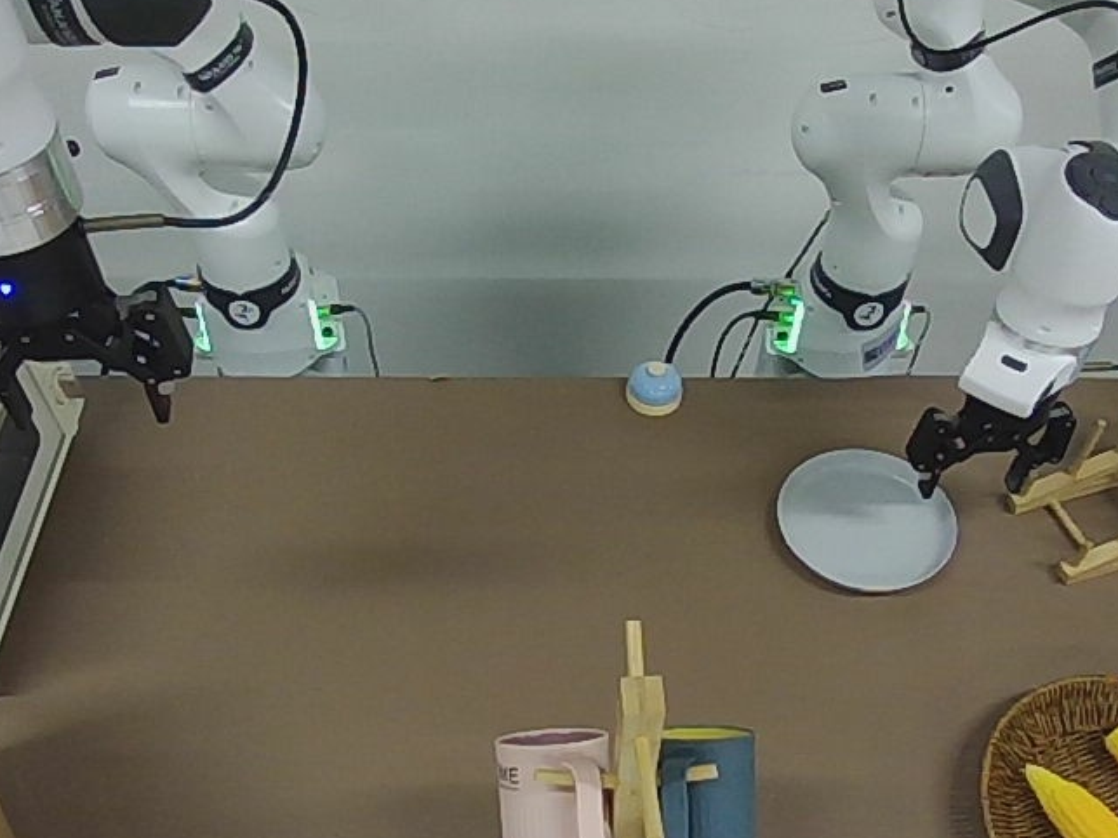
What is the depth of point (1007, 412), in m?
0.951
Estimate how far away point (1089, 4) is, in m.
0.886
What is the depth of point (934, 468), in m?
1.025
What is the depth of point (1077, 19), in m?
0.913
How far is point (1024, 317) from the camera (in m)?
0.880
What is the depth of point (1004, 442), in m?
1.011
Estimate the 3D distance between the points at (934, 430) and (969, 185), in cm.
21.5
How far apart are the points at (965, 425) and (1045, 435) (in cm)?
10.7
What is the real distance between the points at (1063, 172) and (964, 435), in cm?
25.5
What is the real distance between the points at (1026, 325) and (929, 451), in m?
0.157
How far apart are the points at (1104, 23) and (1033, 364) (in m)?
0.294
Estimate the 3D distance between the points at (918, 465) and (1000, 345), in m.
0.152
